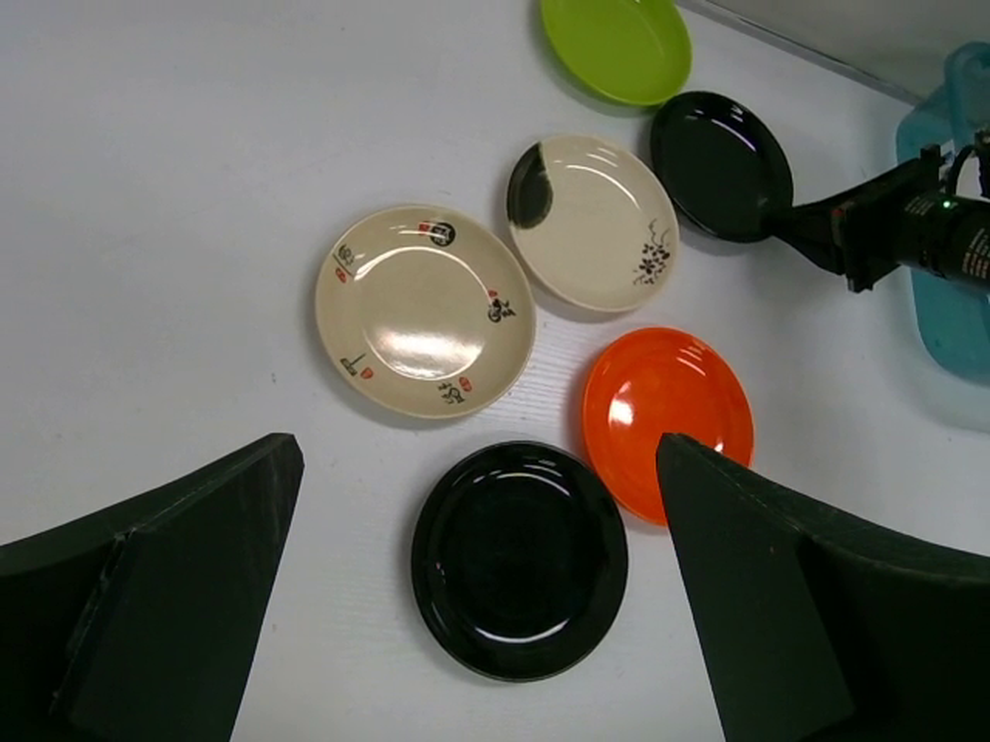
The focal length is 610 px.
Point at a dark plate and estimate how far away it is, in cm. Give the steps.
Pixel: (720, 163)
Edges: (662, 108), (768, 214)
Apparent size = √((768 − 662)² + (214 − 108)²) = 150 px
Actual size ≈ 13.4 cm
Distance = focal length × actual size / apparent size = 610 × 13.4 / 150 = 54.5 cm
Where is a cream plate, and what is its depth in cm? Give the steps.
Pixel: (593, 220)
Edges: (511, 183), (671, 263)
Apparent size = √((671 − 511)² + (263 − 183)²) = 179 px
Actual size ≈ 14.8 cm
Distance = focal length × actual size / apparent size = 610 × 14.8 / 179 = 50.4 cm
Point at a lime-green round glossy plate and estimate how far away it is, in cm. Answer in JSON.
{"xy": [627, 47], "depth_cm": 54.0}
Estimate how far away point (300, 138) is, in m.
0.418
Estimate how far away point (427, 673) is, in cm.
36.6
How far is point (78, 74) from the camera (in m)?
0.378
